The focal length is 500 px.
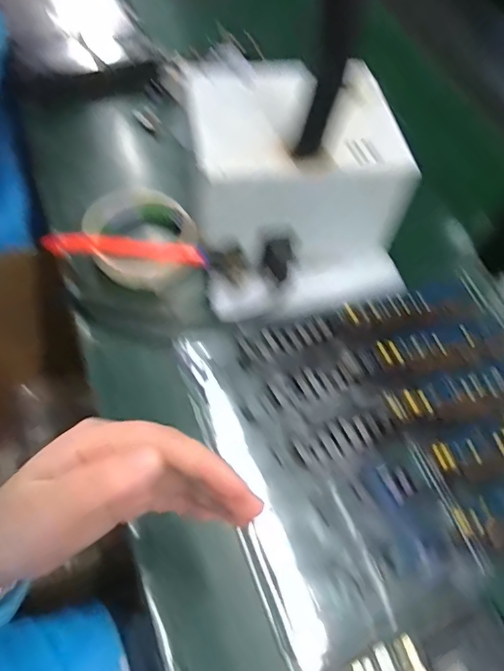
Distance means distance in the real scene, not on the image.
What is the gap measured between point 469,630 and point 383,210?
280 mm

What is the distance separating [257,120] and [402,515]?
0.961ft

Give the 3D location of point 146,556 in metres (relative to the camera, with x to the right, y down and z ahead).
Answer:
(-0.069, 0.145, 0.326)

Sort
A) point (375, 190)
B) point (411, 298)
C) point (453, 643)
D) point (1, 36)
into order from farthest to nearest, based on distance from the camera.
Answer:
point (1, 36)
point (411, 298)
point (375, 190)
point (453, 643)

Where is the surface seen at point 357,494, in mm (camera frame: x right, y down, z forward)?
(70, 106, 331)

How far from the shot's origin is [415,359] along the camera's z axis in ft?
1.24

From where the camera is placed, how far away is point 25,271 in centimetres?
68.9

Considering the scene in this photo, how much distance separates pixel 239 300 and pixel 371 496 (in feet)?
0.55

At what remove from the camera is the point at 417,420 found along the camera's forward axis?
14.07 inches

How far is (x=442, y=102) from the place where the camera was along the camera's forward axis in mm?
570

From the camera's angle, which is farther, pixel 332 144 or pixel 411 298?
pixel 411 298

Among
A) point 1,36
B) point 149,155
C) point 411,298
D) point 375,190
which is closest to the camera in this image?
point 375,190

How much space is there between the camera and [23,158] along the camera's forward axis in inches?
21.54

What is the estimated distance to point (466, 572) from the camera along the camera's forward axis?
11.89 inches

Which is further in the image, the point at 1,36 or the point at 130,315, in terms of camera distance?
the point at 1,36

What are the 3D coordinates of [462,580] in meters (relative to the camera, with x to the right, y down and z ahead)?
(0.126, 0.147, 0.299)

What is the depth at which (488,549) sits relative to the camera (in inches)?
12.36

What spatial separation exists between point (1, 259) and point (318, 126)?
1.631ft

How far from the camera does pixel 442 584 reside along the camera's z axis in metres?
0.30

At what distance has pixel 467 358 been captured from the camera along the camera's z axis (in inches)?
15.08

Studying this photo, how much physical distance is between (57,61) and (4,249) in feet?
0.81

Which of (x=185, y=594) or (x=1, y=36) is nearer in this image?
(x=185, y=594)

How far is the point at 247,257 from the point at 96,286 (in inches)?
4.93
